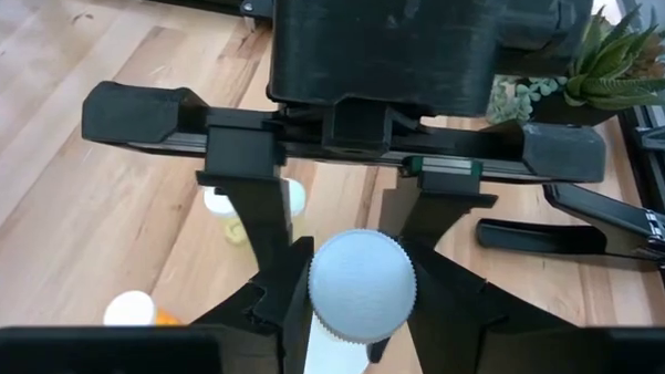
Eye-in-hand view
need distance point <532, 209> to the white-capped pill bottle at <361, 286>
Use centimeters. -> 28.6 cm
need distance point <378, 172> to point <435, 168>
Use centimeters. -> 19.7 cm
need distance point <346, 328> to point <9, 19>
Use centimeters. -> 54.0 cm
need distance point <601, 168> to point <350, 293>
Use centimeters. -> 10.0 cm
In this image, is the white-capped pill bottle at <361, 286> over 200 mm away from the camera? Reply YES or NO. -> NO
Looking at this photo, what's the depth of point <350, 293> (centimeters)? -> 8.1 cm
